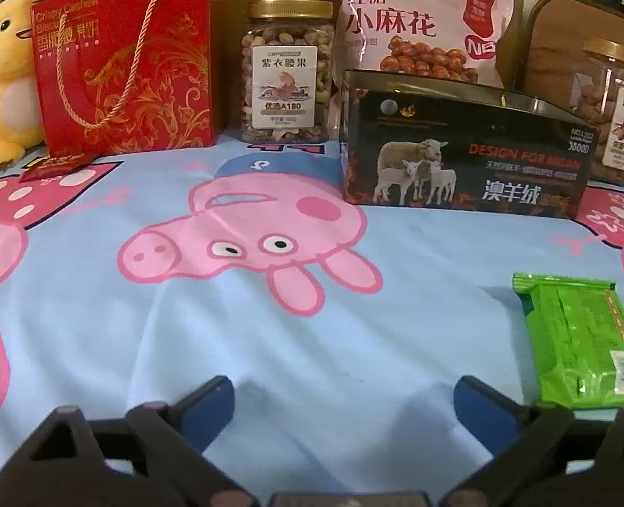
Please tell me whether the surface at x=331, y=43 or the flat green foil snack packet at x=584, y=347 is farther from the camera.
the surface at x=331, y=43

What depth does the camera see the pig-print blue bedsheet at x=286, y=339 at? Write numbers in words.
seven inches

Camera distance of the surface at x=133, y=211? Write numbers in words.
eleven inches

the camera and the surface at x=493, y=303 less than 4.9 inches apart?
no

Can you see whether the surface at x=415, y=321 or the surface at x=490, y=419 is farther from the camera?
the surface at x=415, y=321

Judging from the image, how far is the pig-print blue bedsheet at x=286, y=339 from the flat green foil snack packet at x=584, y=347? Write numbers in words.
five inches

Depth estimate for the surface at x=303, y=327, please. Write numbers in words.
seven inches

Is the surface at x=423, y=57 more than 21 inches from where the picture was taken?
no

